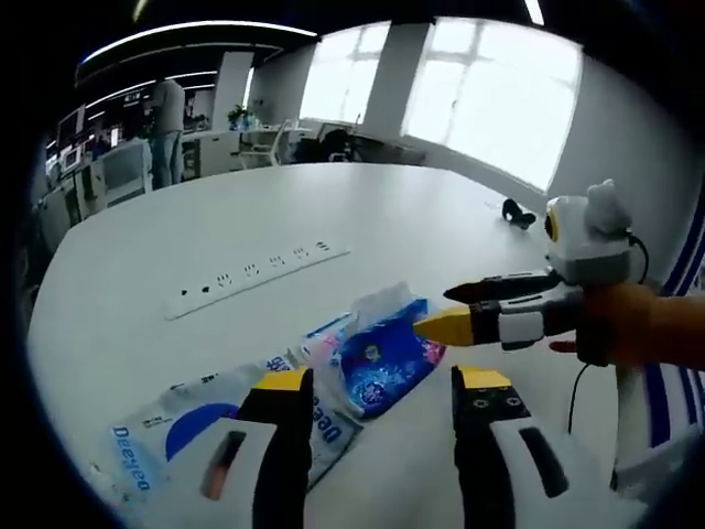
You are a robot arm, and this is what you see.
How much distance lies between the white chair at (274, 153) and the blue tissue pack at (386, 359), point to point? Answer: Around 2.430 m.
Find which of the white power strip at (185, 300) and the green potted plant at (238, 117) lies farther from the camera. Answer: The green potted plant.
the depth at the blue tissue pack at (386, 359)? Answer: Around 0.212 m.
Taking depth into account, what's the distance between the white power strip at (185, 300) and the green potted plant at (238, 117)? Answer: Around 3.116 m.
